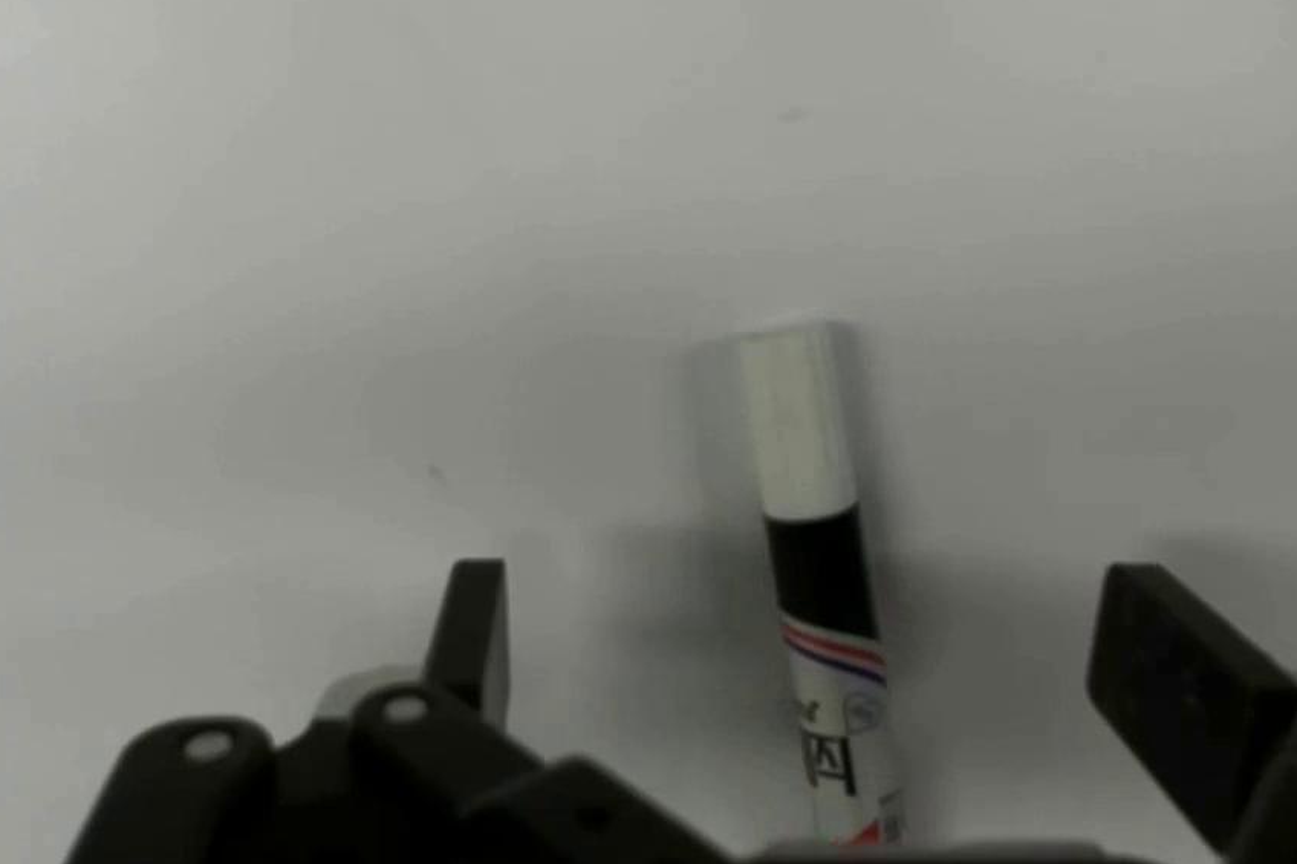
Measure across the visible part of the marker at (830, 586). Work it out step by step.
Real size: about 1.5 cm
Edge pixels: (778, 595), (868, 580)
Size in the image = sqrt((868 - 778)^2 + (595 - 580)^2) = 91 px
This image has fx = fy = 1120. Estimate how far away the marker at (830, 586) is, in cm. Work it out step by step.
Depth = focal length * real size / size in the image = 1120 * 1.5 / 91 = 18.5 cm
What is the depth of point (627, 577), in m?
0.197
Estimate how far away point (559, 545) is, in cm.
19.6
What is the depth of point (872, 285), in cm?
18.1
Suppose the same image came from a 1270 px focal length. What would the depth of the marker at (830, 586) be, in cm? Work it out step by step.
Depth = focal length * real size / size in the image = 1270 * 1.5 / 91 = 20.9 cm
